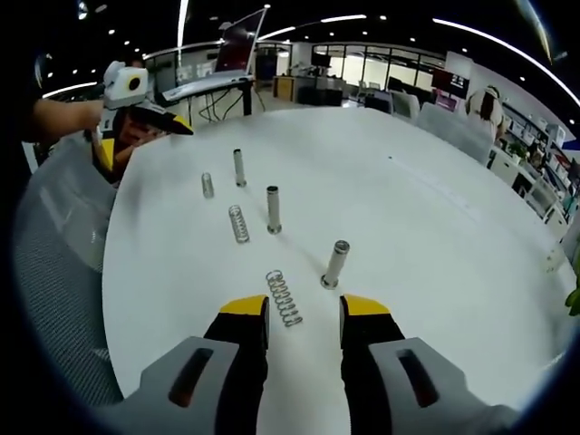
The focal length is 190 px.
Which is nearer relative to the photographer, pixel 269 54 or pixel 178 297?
pixel 178 297

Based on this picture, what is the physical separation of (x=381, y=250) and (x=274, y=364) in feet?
0.535

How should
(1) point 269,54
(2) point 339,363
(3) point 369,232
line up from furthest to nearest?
1. (1) point 269,54
2. (3) point 369,232
3. (2) point 339,363

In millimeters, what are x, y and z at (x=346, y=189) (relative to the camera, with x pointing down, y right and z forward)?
(-37, 75, 289)

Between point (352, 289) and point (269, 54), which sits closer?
point (352, 289)

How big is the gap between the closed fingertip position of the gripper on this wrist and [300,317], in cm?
3.2

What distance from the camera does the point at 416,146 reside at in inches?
20.29

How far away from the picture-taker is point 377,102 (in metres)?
3.716

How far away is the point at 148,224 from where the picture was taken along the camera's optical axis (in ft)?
0.683

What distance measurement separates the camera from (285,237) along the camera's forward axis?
0.211 m

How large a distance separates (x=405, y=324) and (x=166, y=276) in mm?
240

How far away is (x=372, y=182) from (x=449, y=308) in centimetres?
23.4

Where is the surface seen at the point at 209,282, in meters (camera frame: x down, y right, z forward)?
(0.066, -0.084, 0.162)

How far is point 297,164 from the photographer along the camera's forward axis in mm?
340

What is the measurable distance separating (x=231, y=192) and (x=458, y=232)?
36.3 centimetres

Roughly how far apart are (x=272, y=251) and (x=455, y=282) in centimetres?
22.6

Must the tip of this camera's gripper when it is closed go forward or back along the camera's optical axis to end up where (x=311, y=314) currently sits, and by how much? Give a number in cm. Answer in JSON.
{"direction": "forward", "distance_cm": 2.3}

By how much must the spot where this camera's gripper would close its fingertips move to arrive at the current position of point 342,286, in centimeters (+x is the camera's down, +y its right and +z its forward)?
(0.7, 3.8, 4.3)

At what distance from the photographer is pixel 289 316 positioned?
145 mm

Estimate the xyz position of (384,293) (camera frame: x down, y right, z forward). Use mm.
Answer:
(77, 85, 163)

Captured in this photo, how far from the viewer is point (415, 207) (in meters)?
0.267

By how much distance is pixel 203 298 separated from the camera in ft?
0.487

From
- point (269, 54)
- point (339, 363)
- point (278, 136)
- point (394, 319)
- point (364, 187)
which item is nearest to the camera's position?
point (339, 363)

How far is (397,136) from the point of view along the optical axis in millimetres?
563

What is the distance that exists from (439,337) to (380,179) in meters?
0.272

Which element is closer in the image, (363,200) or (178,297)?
(178,297)

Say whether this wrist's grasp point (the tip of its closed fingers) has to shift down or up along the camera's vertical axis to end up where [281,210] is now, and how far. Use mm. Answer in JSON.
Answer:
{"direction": "up", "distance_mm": 66}
